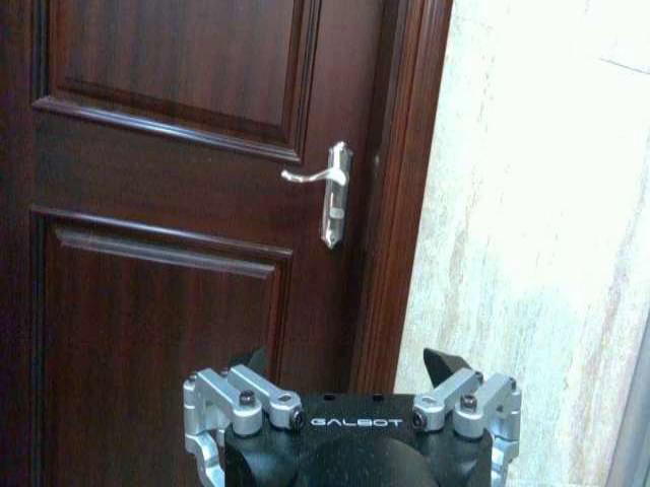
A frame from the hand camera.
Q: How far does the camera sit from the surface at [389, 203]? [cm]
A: 53.7 centimeters.
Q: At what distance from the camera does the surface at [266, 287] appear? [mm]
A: 649 millimeters.
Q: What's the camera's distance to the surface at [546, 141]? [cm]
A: 57.7 centimeters.
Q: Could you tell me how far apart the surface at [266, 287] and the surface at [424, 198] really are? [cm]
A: 32.0 centimeters.
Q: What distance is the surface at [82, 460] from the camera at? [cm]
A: 66.0 centimeters.
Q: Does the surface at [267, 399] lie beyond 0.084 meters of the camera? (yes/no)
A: Yes.
